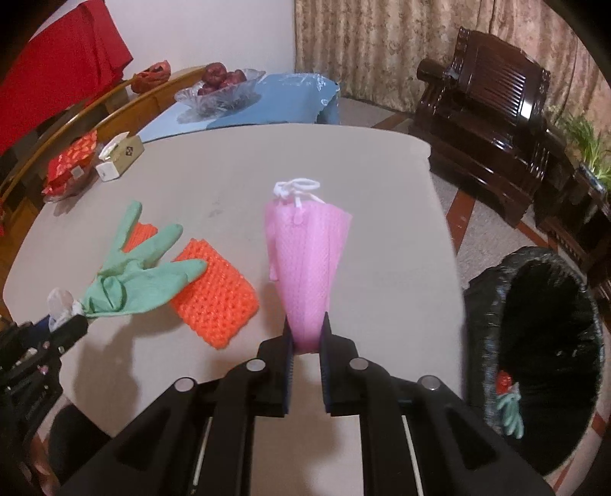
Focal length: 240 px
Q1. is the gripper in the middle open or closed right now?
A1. It's mostly closed, with its jaws pinched on the pink item.

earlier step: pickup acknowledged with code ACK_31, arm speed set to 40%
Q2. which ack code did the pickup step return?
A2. ACK_31

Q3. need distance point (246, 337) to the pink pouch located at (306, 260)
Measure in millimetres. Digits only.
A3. 142

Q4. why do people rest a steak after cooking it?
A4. Resting lets the juices settle so less runs out when you cut it.

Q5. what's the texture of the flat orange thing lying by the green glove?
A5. bumpy, knitted-looking

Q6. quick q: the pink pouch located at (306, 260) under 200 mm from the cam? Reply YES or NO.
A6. YES

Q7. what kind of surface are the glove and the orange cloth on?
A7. a pale, off-white tabletop

